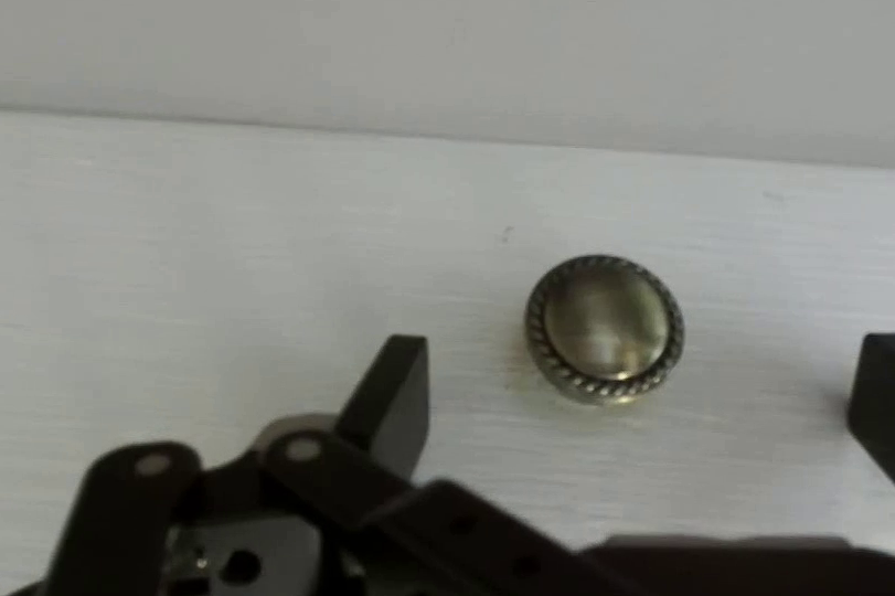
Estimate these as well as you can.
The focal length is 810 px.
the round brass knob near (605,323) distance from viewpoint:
17 centimeters
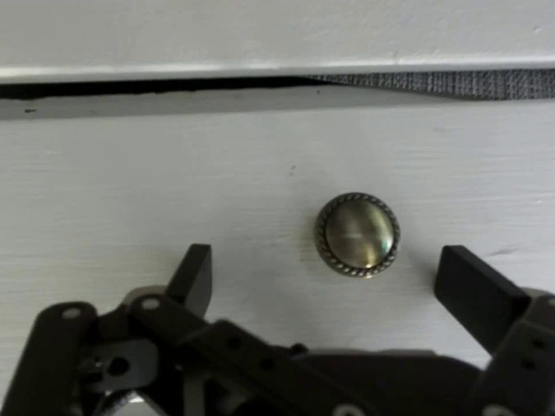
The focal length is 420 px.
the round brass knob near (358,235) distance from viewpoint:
15 centimeters
